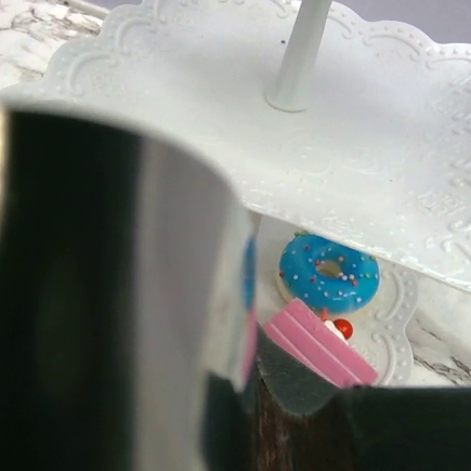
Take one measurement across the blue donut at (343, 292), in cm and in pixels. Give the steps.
Actual size: about 6.4 cm
Opposite edges: (281, 260), (374, 295)
Size in the image = sqrt((374 - 281)^2 + (295 - 260)^2) = 99 px
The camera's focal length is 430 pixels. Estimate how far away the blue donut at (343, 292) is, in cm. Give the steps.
Distance = focal length * actual size / size in the image = 430 * 6.4 / 99 = 27.8 cm
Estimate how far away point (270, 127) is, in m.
0.195
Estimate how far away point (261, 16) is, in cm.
24.4
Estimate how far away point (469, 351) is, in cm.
29.2
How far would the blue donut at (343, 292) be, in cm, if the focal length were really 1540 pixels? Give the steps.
Distance = focal length * actual size / size in the image = 1540 * 6.4 / 99 = 99.6 cm
